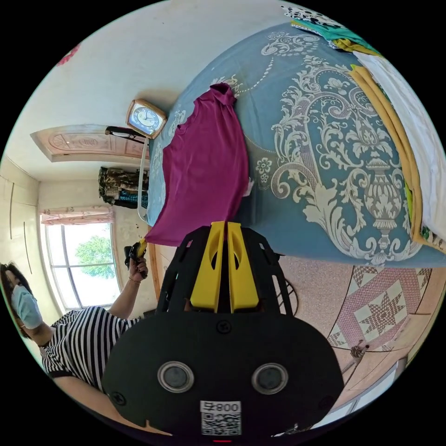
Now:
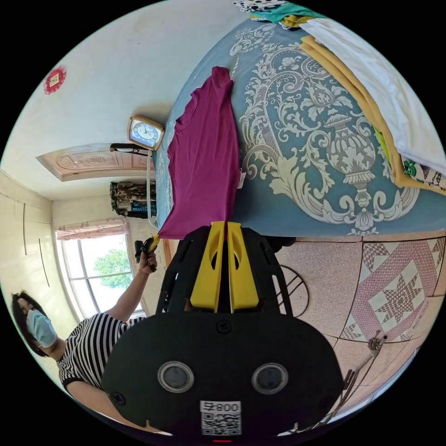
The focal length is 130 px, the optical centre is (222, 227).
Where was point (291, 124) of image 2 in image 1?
[334, 153]
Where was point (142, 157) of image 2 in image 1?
[137, 144]
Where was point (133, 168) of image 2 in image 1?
[126, 154]
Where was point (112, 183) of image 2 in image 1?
[102, 168]
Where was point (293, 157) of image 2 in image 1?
[332, 189]
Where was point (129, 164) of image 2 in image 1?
[123, 150]
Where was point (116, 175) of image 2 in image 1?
[107, 160]
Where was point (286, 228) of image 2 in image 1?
[311, 255]
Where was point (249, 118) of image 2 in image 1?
[285, 129]
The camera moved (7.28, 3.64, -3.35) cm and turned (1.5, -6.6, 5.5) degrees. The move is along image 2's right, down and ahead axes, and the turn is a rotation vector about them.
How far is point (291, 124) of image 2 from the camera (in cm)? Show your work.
In image 1: (334, 153)
Lens distortion: too large to triangulate
Estimated depth ≈ 16.3 cm
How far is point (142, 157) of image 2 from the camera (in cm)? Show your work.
In image 1: (137, 144)
Lens distortion: too large to triangulate
Estimated depth ≈ 155.2 cm
